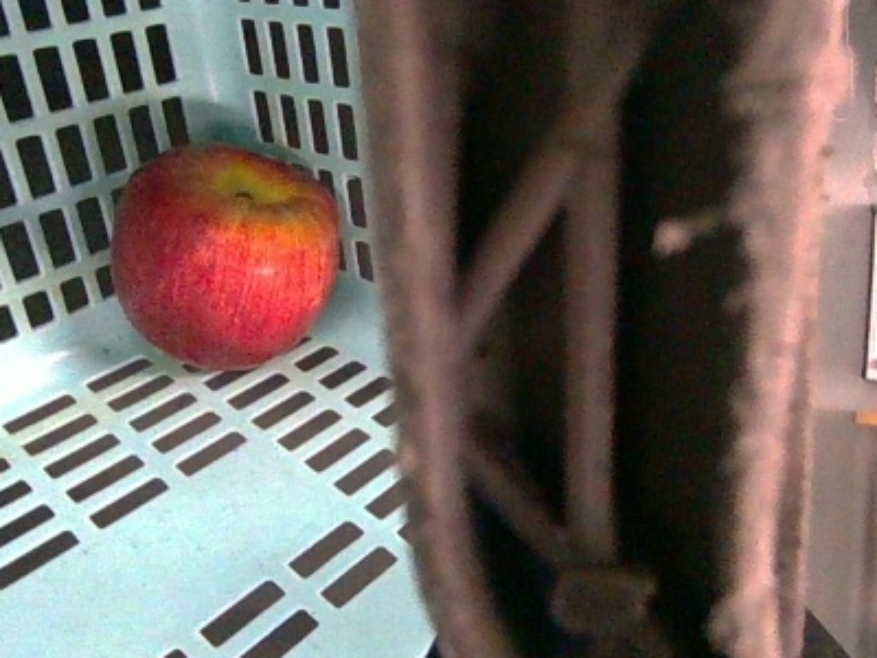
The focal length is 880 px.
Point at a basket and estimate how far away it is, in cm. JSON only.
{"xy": [115, 566], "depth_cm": 24.8}
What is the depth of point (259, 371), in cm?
31.4
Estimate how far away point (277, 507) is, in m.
0.266
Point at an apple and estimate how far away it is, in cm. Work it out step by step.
Location: (222, 233)
Edge pixels: (118, 223), (328, 293)
Size in pixels = sqrt((328 - 118)**2 + (293 - 223)**2) = 221 px
Real size ~ 7.2 cm
Depth = focal length * real size / size in pixels = 880 * 7.2 / 221 = 28.7 cm
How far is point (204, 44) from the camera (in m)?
0.319
